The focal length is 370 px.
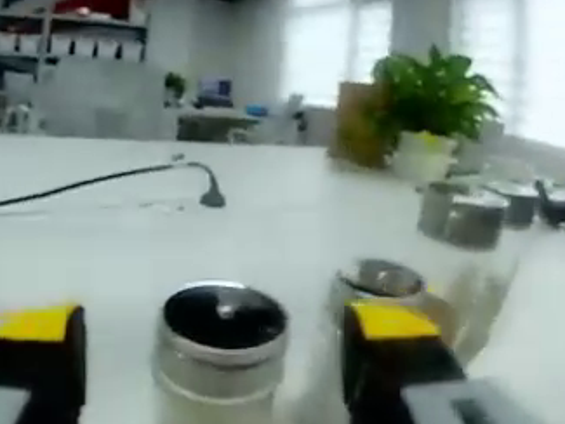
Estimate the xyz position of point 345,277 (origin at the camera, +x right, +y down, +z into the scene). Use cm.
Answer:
(2.8, 2.9, 15.7)

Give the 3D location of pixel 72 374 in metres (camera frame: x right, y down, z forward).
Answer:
(-0.051, 0.045, 0.077)

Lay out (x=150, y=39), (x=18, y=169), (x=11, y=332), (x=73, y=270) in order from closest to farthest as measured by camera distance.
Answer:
(x=11, y=332) < (x=73, y=270) < (x=18, y=169) < (x=150, y=39)

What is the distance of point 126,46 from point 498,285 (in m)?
5.149

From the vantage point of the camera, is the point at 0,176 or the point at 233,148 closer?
the point at 0,176

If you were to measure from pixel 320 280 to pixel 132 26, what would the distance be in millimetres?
5072

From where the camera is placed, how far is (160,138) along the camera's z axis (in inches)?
51.91

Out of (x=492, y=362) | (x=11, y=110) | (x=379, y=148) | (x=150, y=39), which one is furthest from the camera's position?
(x=150, y=39)

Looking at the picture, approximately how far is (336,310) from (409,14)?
319.0 centimetres

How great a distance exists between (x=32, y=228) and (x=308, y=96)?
12.750ft

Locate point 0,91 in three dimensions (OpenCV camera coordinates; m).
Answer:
(-3.572, -1.435, 3.416)

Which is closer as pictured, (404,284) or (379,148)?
(404,284)

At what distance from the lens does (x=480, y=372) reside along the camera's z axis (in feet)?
0.716

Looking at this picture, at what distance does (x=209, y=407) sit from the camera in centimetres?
10.7

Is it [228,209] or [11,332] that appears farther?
[228,209]

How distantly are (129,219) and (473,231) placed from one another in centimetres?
36.1

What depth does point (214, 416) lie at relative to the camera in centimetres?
10.9

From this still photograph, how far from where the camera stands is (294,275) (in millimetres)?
345

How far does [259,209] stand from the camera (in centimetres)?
53.4

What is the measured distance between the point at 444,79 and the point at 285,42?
3.806 m

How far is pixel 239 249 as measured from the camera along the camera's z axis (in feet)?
1.264

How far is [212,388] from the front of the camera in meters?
0.104

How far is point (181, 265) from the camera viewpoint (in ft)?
1.064
